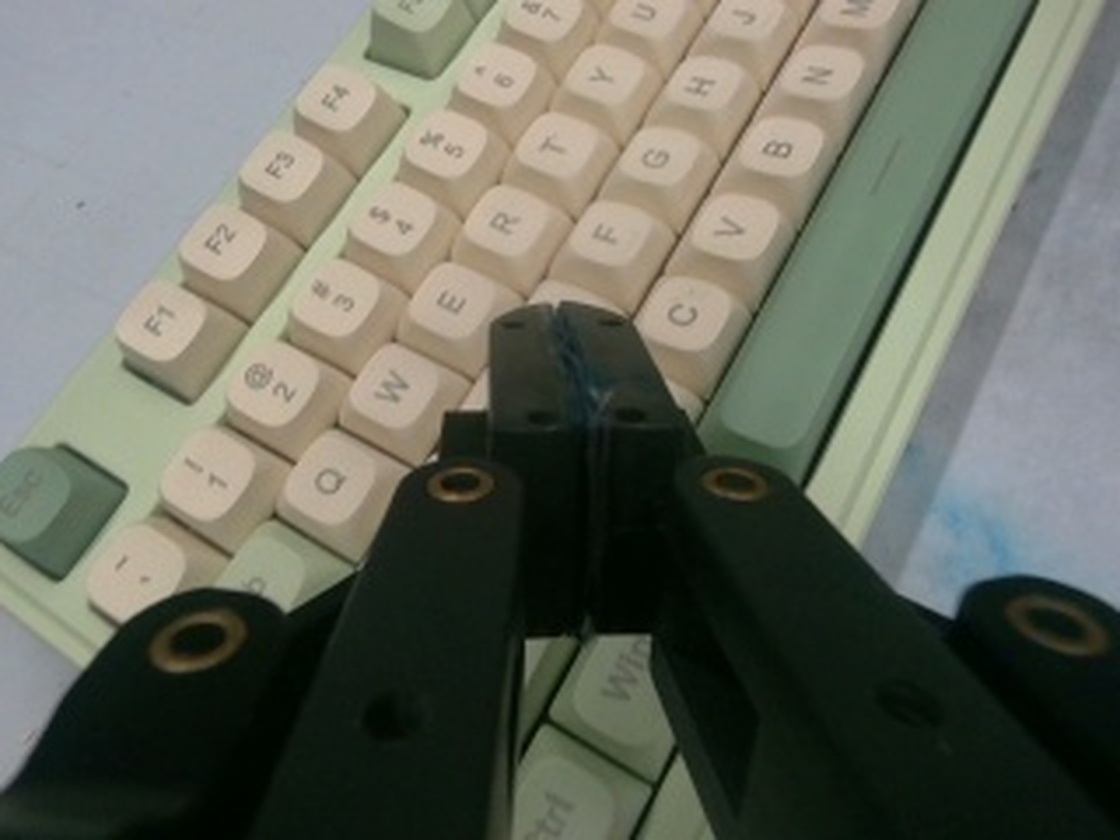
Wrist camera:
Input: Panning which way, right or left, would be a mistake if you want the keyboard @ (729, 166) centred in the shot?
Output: left
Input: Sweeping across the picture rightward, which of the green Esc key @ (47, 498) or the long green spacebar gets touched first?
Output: the green Esc key
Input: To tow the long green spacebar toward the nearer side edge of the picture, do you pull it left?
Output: no
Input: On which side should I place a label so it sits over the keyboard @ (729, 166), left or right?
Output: right
